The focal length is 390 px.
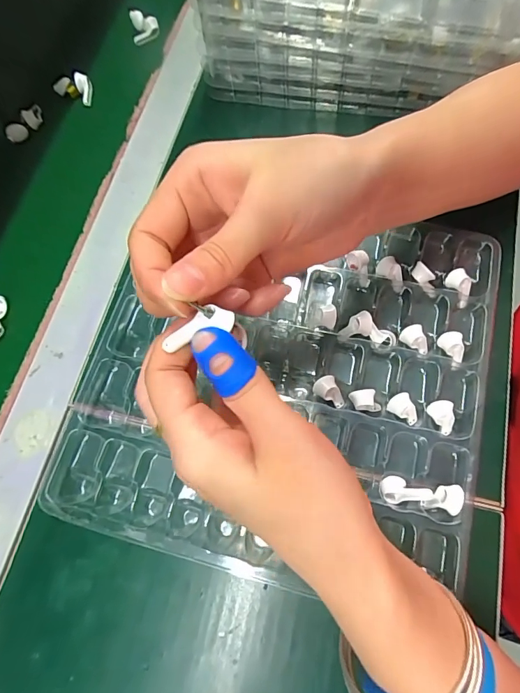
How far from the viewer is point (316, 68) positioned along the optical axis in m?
0.332

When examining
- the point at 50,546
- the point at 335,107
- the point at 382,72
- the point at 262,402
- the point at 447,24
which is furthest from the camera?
the point at 335,107

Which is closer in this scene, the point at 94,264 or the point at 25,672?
the point at 25,672

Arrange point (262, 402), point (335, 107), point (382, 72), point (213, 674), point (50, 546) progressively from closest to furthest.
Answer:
point (262, 402) → point (213, 674) → point (50, 546) → point (382, 72) → point (335, 107)

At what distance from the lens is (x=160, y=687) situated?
8.91 inches

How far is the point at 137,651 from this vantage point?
0.233m

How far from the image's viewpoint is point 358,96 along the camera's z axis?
1.134ft

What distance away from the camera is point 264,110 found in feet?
1.234

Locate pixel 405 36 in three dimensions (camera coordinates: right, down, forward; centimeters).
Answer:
(11.2, -23.7, 29.8)

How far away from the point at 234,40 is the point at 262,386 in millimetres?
321

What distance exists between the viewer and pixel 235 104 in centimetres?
37.7

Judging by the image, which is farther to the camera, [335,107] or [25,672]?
[335,107]

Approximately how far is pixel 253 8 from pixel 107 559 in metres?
0.410

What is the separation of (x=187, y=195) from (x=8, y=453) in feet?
0.754

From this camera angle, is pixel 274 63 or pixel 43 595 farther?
pixel 274 63

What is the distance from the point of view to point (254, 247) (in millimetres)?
156

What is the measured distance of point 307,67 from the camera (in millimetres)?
333

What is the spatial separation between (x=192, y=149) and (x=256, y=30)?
227 mm

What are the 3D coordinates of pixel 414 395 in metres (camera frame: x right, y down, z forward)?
(0.103, 0.033, 0.254)

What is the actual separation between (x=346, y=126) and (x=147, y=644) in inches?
17.25

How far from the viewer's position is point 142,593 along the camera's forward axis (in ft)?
0.803

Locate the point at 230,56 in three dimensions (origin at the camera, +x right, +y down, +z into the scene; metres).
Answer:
(-0.024, -0.247, 0.339)

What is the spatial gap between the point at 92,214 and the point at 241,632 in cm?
33.2
